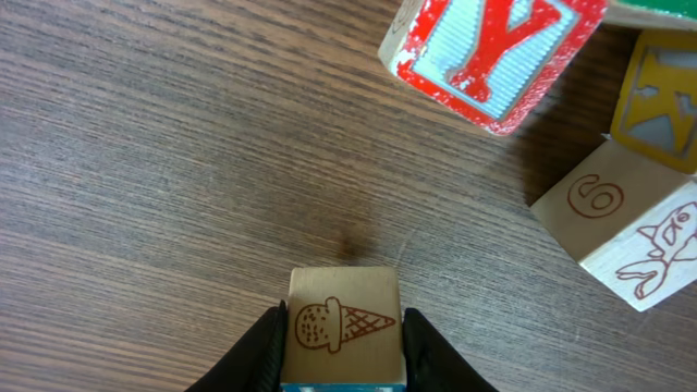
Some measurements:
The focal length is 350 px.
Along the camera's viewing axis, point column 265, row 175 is 11.3 centimetres out.
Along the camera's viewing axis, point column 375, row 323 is 8.9 centimetres out.
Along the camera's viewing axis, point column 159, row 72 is 9.9 centimetres out.
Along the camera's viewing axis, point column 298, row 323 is 9.0 centimetres out.
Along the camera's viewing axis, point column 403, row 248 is 12.5 centimetres out.
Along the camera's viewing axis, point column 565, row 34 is 6.5 centimetres out.
